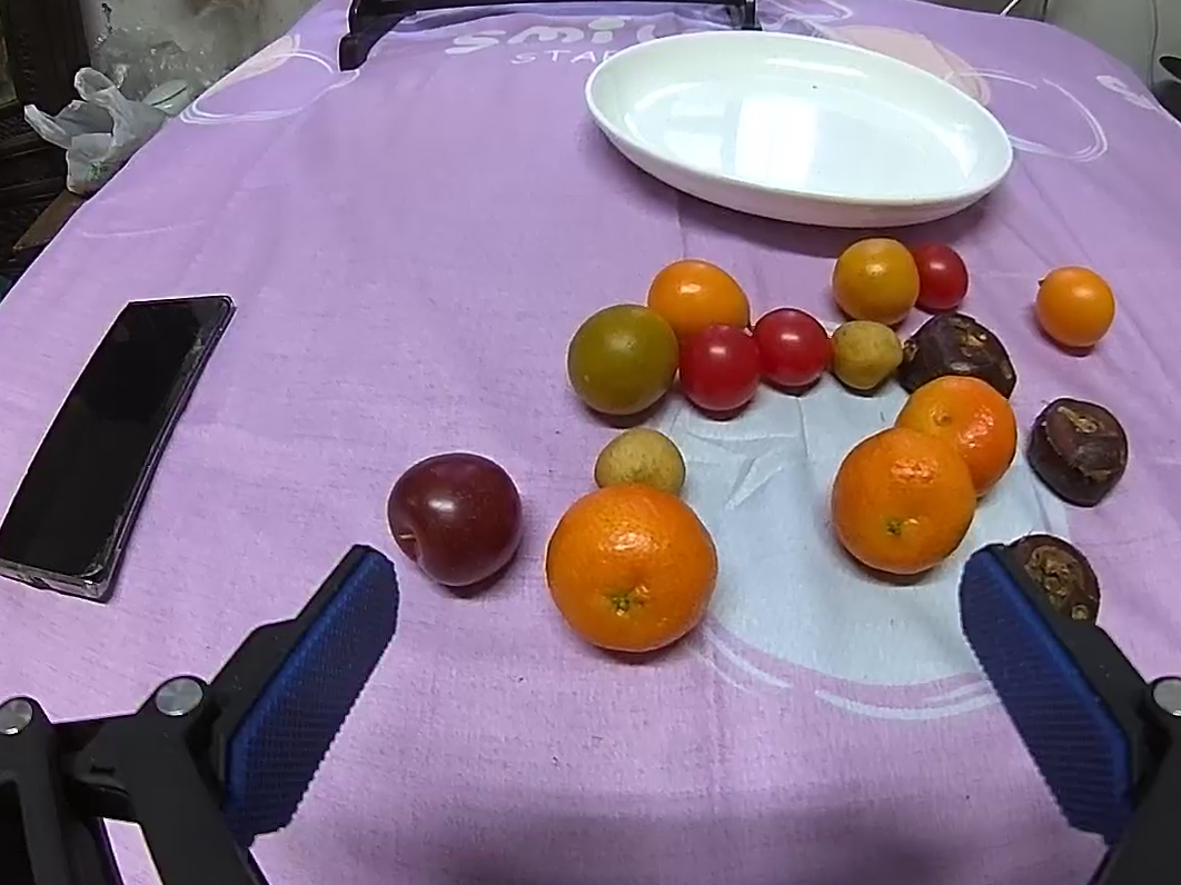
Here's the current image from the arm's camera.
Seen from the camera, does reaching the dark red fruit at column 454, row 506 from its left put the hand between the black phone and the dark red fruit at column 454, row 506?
yes

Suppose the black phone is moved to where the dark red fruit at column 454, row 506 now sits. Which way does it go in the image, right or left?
right

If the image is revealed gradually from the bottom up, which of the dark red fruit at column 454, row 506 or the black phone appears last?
the black phone

